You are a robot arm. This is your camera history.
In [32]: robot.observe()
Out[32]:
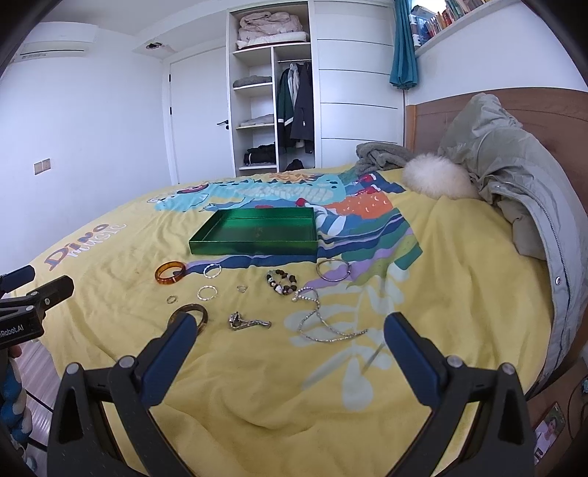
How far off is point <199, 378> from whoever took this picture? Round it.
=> 24 centimetres
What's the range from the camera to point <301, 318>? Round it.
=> 32 centimetres
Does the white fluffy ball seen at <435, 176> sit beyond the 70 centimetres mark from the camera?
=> no
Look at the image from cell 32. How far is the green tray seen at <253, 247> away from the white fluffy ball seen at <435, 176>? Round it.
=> 50 centimetres
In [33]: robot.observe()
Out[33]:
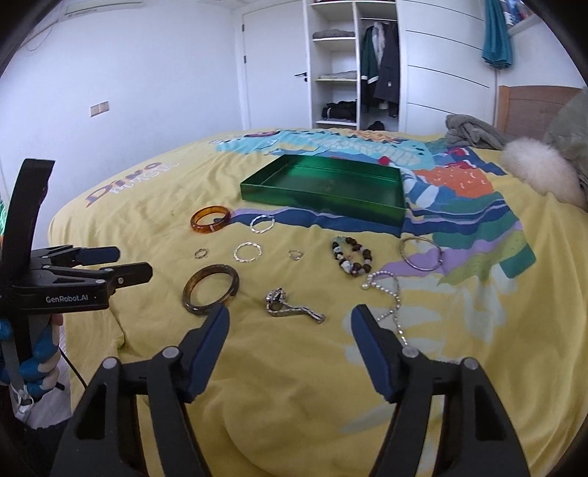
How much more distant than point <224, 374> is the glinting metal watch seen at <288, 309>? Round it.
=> 5 centimetres
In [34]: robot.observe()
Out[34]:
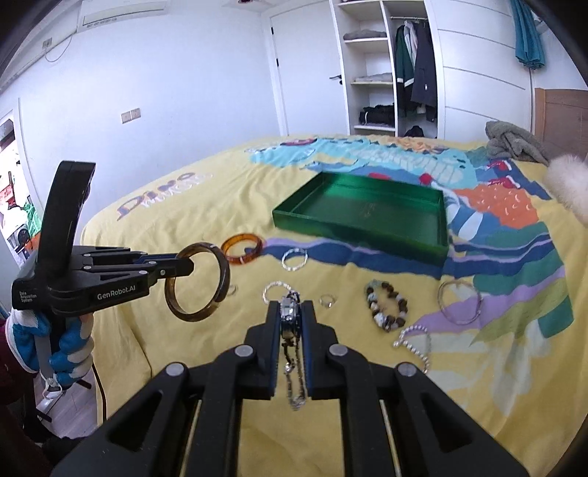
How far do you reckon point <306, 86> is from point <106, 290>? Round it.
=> 265 centimetres
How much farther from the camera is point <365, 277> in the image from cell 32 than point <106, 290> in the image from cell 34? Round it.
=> 28 centimetres
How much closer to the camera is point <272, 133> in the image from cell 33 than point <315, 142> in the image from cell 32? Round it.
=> 62 centimetres
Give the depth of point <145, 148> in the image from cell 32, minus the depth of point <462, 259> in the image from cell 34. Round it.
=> 172 centimetres
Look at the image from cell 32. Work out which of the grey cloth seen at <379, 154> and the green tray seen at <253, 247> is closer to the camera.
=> the green tray
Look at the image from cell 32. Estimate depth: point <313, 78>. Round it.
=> 140 centimetres
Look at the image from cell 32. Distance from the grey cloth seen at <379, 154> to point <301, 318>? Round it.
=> 88 centimetres
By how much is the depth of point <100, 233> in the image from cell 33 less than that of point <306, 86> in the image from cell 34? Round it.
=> 166 centimetres
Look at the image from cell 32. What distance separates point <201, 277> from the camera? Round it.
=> 43 centimetres
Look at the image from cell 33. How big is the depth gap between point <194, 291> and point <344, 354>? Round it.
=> 8 centimetres
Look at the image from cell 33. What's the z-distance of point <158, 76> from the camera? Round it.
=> 130 centimetres
